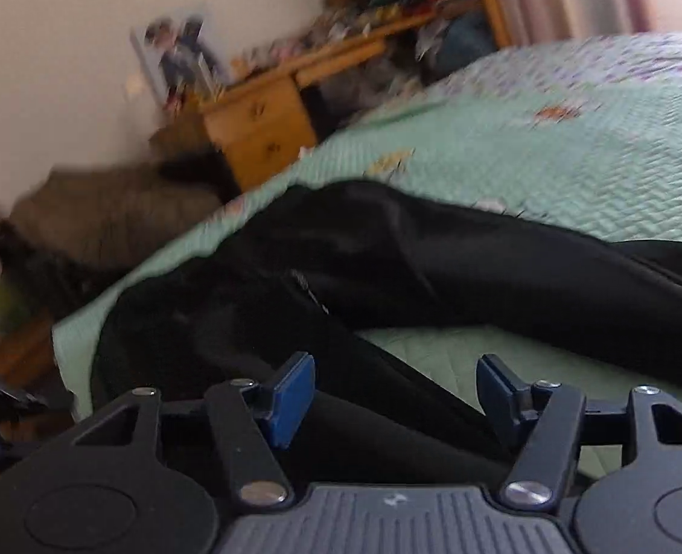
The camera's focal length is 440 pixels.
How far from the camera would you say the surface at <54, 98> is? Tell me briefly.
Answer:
From the lens, the surface at <54, 98> is about 1484 mm away.
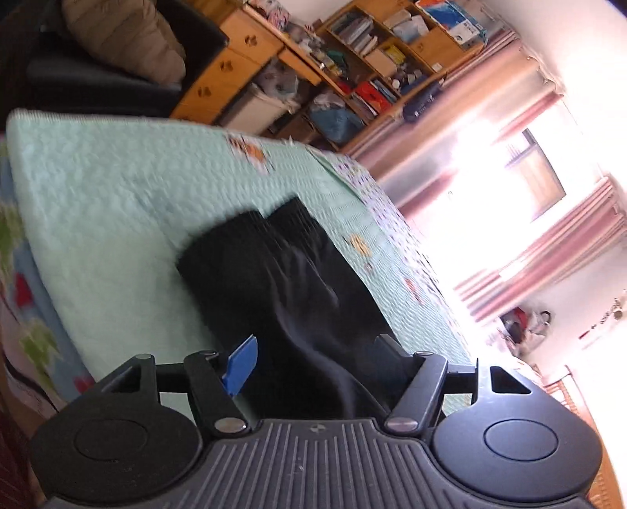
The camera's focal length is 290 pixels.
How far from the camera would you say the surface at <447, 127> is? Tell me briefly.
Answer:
From the lens, the surface at <447, 127> is about 2048 mm away.
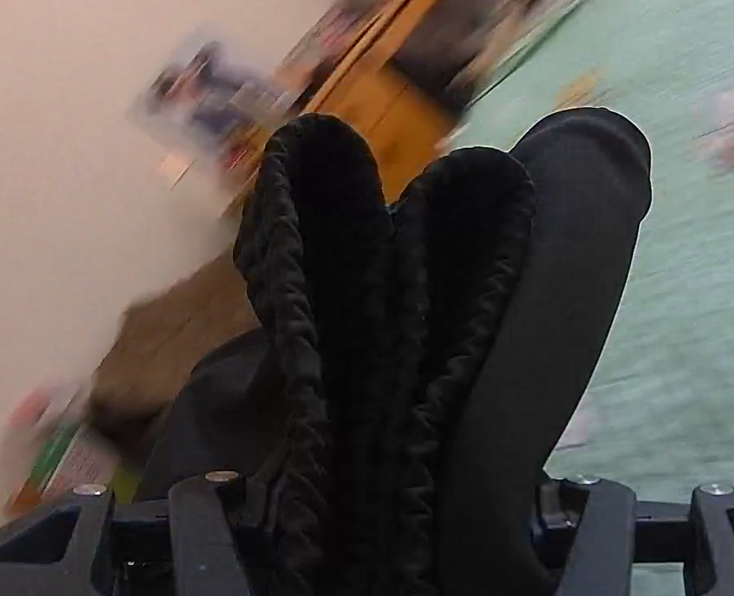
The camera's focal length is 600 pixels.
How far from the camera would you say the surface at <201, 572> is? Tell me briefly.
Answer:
From the lens, the surface at <201, 572> is about 67 mm away.
